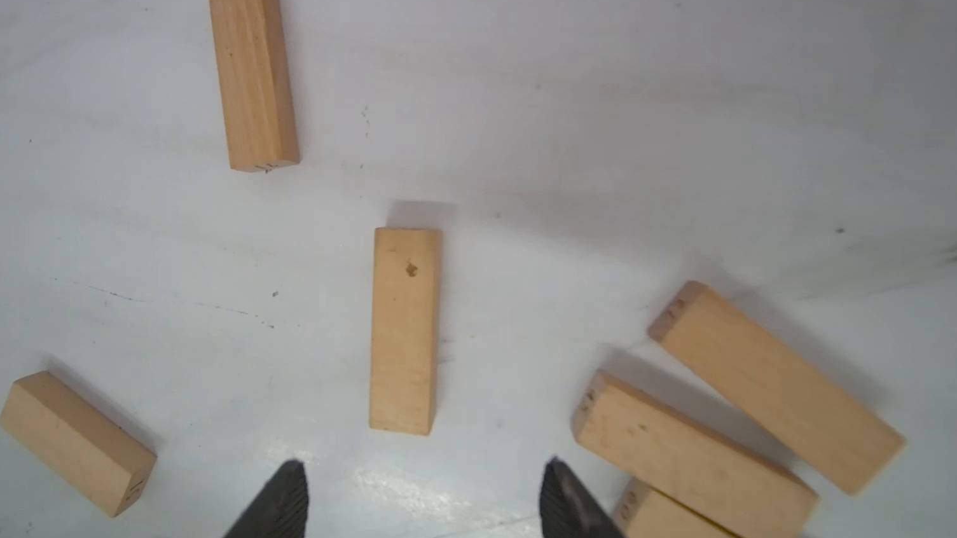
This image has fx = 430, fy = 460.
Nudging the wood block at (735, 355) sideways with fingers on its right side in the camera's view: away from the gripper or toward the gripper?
Toward the gripper.
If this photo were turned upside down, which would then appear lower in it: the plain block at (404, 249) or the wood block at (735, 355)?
The plain block.
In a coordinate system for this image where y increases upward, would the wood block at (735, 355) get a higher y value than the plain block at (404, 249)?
No.
